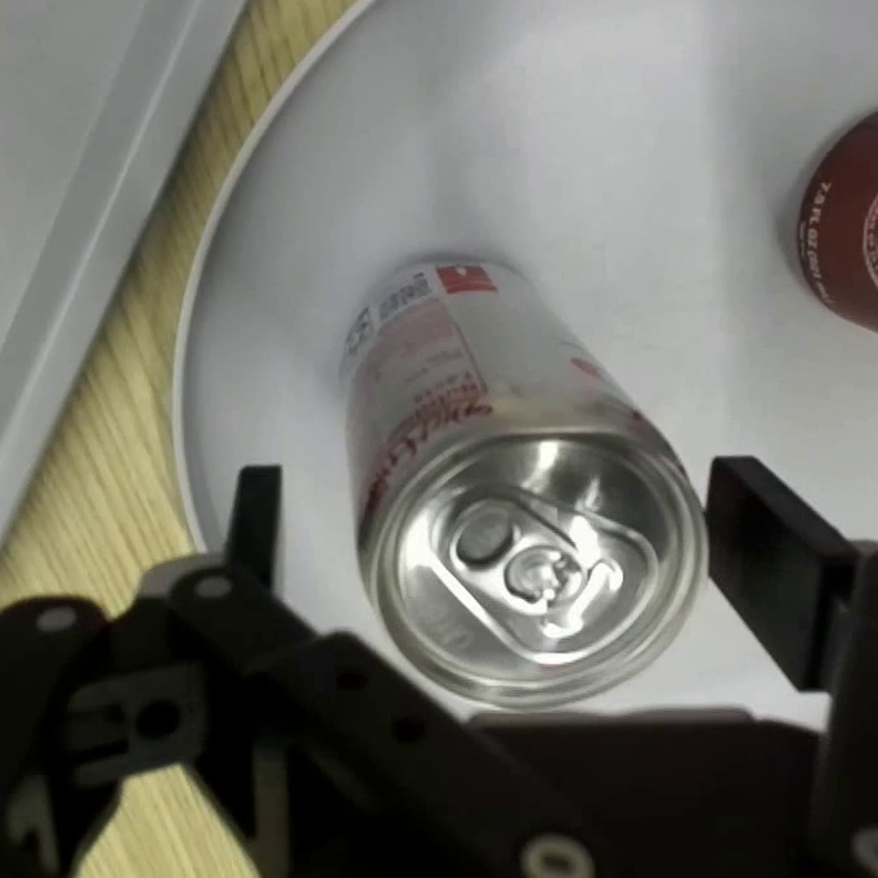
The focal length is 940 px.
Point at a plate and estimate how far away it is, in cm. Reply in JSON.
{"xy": [585, 107], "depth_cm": 22.5}
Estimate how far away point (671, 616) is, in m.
0.15
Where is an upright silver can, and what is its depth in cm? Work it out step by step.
Position in the image: (520, 479)
Edges: (372, 602), (616, 386)
Size in the image = sqrt((616 - 372)^2 + (602 - 386)^2) = 326 px
True size: about 5.5 cm
Distance = focal length * true size / size in the image = 940 * 5.5 / 326 = 15.9 cm
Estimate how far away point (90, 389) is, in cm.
24.8
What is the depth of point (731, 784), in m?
0.09
